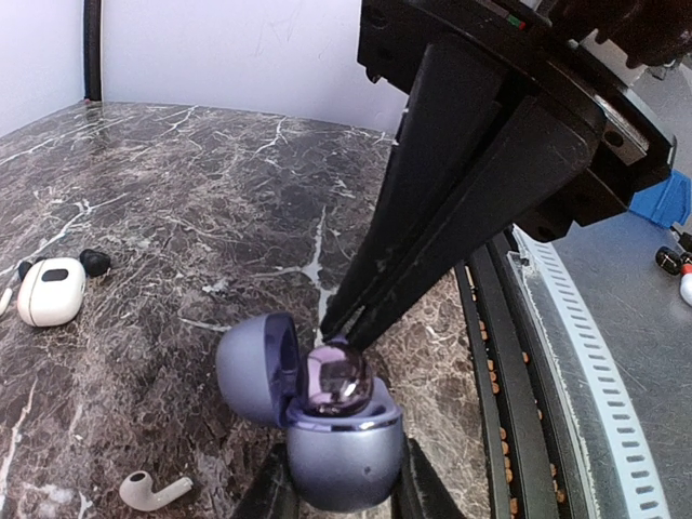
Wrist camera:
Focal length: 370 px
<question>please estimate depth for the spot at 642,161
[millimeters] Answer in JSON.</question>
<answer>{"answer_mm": 79}</answer>
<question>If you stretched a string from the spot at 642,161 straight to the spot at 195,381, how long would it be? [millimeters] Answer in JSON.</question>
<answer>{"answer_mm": 209}</answer>
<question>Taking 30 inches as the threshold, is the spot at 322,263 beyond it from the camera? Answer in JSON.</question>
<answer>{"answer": false}</answer>
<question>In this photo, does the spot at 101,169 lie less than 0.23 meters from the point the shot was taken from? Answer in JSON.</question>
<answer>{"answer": false}</answer>
